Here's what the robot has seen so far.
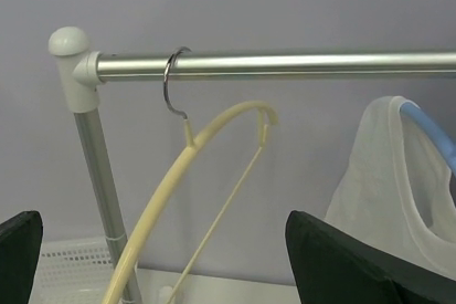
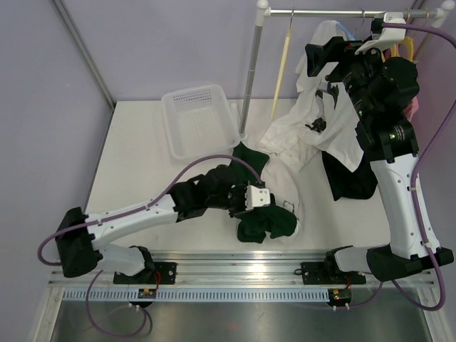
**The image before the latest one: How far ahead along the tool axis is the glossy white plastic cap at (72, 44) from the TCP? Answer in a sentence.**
Ignoring sideways offset, the glossy white plastic cap at (72, 44) is ahead of the fingertips along the approach axis by 18.0 cm.

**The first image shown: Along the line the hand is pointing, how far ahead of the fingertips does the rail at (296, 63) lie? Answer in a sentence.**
Along the tool axis, the rail at (296, 63) sits beyond the tool tip by 14.4 cm.

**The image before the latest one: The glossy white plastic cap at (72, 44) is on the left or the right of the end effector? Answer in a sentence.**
Relative to my fingers, the glossy white plastic cap at (72, 44) is on my left.

